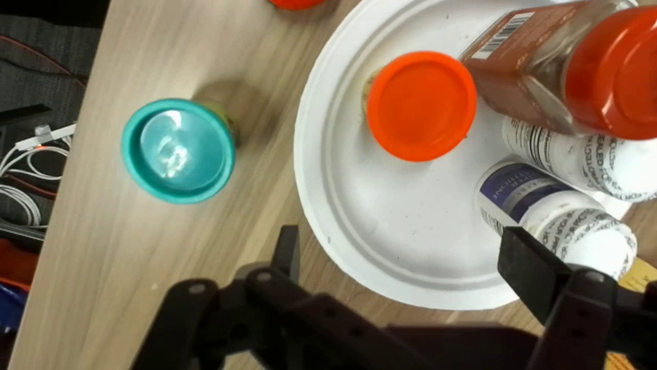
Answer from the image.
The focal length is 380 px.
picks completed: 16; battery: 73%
Query: Depth comparison between the spot at (122,306) and the orange-lidded tub at (419,105): which is farther?
Result: the spot at (122,306)
Query: The green tub at (179,151) — depth, in centimeters?
Result: 18.1 cm
Query: Estimate how far from the lens the spot at (185,311) is. Measure in centimeters.
Result: 9.8 cm
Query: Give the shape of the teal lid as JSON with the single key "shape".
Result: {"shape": "round"}
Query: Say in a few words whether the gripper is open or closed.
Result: It is open
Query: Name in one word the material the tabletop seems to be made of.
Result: Wood
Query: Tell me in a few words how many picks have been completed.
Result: 16 picks
